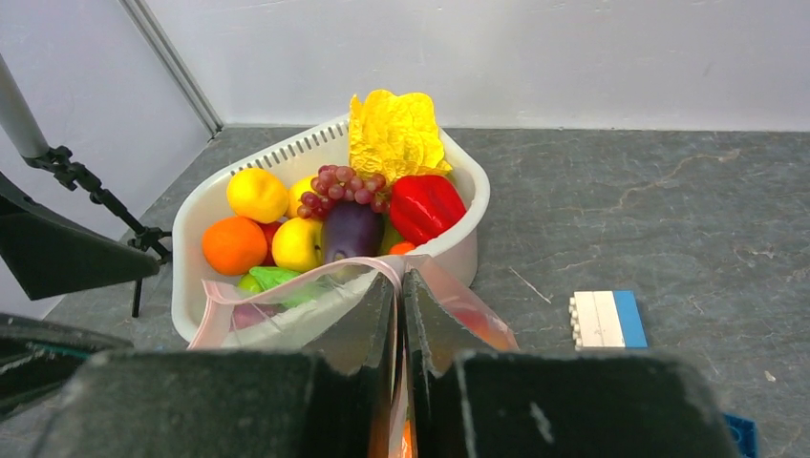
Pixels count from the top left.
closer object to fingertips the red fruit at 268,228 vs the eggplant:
the eggplant
